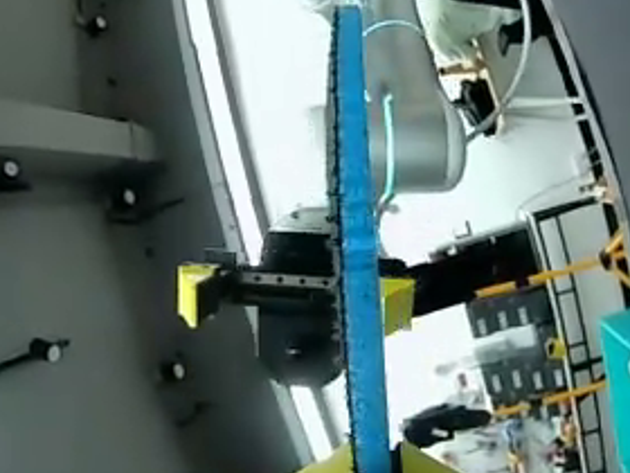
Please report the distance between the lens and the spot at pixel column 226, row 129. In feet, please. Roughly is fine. Roughly 11 feet from the viewpoint.
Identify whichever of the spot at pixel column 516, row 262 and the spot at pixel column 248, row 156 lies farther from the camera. The spot at pixel column 248, row 156 is the more distant one.
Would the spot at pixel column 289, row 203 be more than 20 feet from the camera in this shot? No
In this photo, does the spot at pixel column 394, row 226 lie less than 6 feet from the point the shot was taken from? No
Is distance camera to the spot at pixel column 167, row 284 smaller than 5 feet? No
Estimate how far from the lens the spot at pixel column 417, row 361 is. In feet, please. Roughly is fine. The depth is 11 feet.
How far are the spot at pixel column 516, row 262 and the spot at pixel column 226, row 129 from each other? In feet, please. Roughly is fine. Approximately 7 feet.
